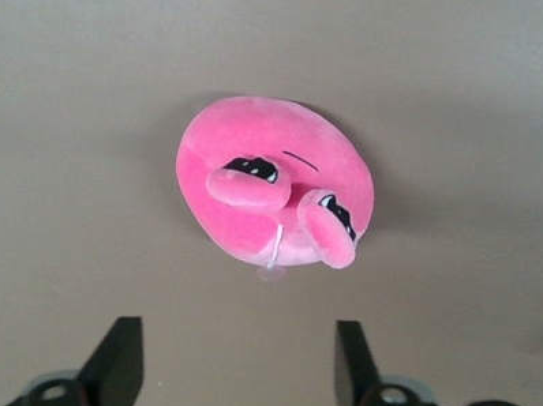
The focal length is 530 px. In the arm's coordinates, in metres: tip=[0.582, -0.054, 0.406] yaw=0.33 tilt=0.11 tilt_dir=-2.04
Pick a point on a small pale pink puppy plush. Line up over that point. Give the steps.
Small pale pink puppy plush: at (274, 183)
Spot straight below the gripper: (280, 204)
Offset right in the image ≈ -0.005 m
Offset up in the image ≈ 0.014 m
Image right, in the arm's axes = (cos(yaw), sin(yaw)) = (cos(0.33), sin(0.33)) = (0.946, 0.324)
Image up, in the arm's axes = (-sin(yaw), cos(yaw)) = (-0.324, 0.946)
Move = offset right · image right + offset up · image up = -0.005 · (0.946, 0.324) + 0.014 · (-0.324, 0.946) = (-0.009, 0.012) m
New position = tip + move = (0.582, -0.054) + (-0.009, 0.012) = (0.573, -0.042) m
Distance to move = √((-0.009)² + 0.012²) = 0.015 m
Already lined up (within 0.02 m)? 0.015 < 0.02, so yes
